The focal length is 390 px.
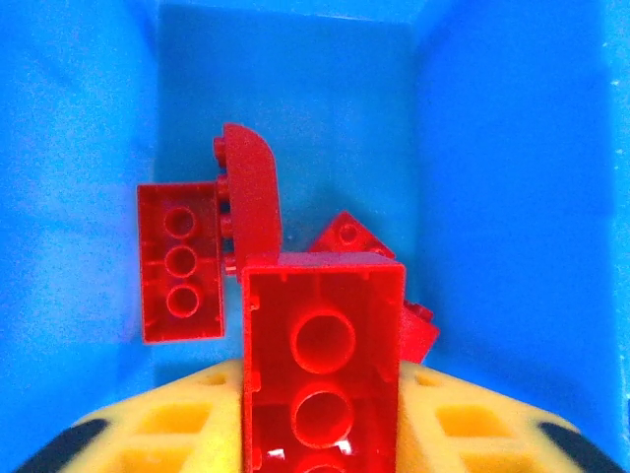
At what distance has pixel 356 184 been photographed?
0.624 ft

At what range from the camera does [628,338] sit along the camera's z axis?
8.7cm

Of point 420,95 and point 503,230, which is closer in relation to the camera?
point 503,230

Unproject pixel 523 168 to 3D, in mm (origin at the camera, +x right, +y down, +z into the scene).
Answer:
(65, -21, 120)

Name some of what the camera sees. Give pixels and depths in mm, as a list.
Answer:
- red lego (323, 366): 77 mm

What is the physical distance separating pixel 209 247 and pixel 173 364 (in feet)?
0.204

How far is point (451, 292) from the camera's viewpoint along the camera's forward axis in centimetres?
16.0

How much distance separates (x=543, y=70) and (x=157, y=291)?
0.151 m

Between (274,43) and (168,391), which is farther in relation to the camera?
(274,43)

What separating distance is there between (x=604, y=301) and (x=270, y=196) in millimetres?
97

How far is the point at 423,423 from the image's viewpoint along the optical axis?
0.064 meters

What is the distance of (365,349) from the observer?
0.082 meters

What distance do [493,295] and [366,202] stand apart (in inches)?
3.03

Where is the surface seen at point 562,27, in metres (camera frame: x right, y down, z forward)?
(0.068, -0.058, 0.106)

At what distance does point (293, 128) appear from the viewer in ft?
0.615

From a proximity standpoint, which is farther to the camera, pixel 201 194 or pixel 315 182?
pixel 315 182

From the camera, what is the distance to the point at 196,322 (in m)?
0.151

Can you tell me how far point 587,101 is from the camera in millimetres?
97
